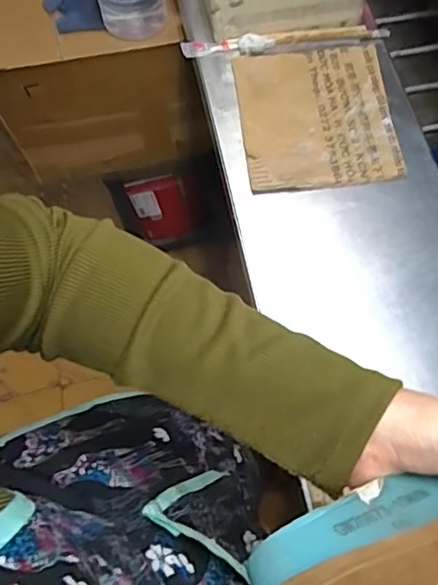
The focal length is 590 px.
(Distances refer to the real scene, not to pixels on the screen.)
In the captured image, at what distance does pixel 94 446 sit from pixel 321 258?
0.983 feet

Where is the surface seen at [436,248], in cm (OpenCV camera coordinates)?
(23.0, -4.6, 59.9)

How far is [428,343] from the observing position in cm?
56.5

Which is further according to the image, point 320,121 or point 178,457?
point 320,121

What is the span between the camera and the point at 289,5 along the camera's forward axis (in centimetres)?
68.6

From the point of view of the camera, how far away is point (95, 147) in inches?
41.42

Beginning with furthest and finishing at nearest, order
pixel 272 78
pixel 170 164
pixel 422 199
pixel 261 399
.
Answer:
pixel 170 164 > pixel 272 78 > pixel 422 199 > pixel 261 399

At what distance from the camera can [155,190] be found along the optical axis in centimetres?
123.9

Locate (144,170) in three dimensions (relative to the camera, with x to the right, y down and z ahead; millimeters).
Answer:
(-143, -241, 1158)

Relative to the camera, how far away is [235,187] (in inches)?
25.39

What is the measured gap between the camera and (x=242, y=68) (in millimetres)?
697

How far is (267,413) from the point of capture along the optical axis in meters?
0.291

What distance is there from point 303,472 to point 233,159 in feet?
1.443

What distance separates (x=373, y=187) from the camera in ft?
2.066

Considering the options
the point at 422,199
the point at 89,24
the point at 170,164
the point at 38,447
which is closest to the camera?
the point at 38,447

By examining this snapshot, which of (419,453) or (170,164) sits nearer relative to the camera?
(419,453)

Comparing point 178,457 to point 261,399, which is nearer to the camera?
point 261,399

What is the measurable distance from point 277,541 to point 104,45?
0.797 metres

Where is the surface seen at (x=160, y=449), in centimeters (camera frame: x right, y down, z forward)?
(-4.0, 10.9, 43.9)

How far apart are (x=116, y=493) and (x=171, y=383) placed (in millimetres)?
102

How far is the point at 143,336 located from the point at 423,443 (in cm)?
14.6

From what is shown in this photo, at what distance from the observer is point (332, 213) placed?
62.0 centimetres

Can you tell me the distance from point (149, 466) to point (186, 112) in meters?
0.740
